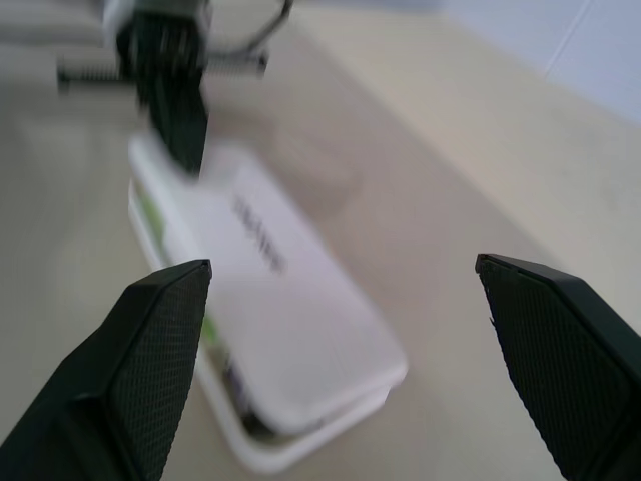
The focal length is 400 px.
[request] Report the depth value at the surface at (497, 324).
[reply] 0.09 m
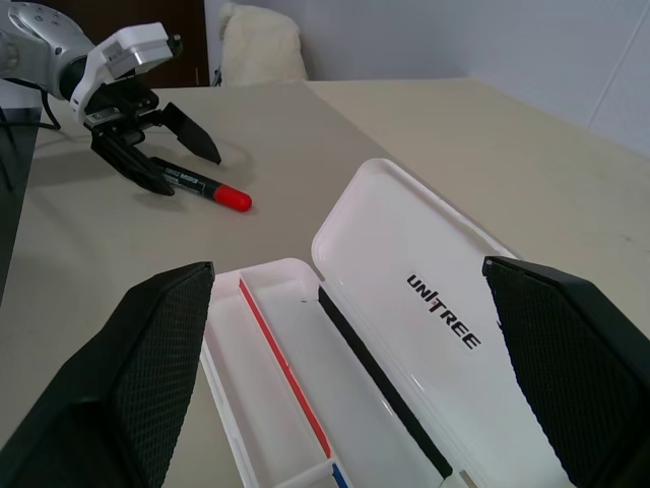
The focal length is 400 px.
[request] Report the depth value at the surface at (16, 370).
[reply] 0.22 m
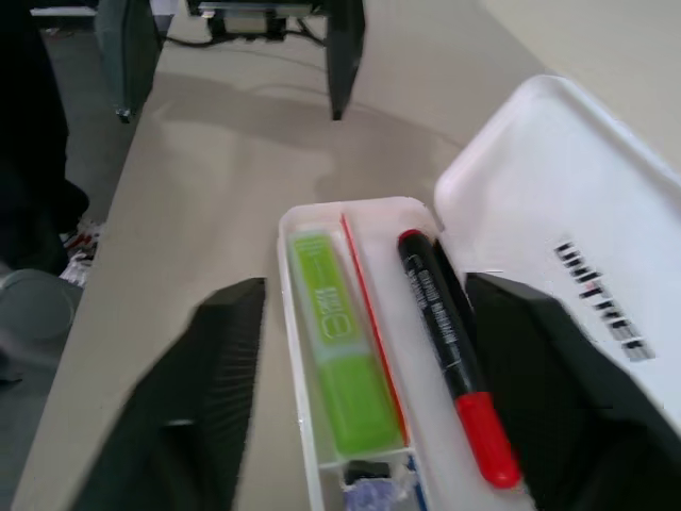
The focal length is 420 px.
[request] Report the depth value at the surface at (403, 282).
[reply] 0.23 m
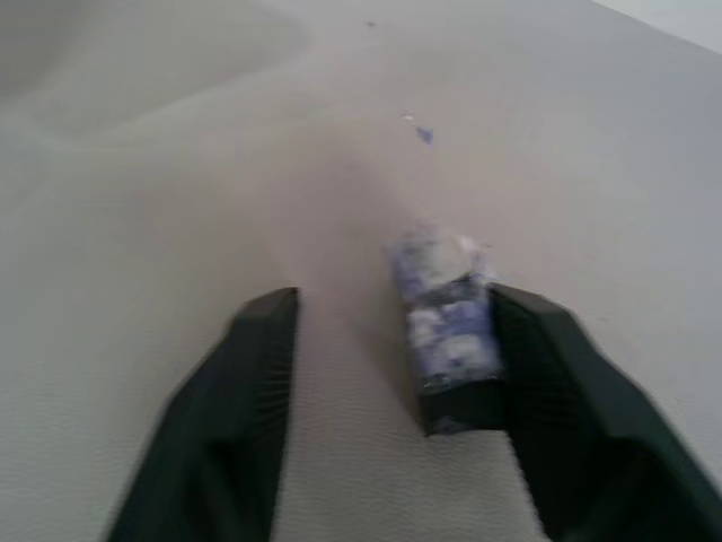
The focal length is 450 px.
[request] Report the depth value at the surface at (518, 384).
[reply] 0.08 m
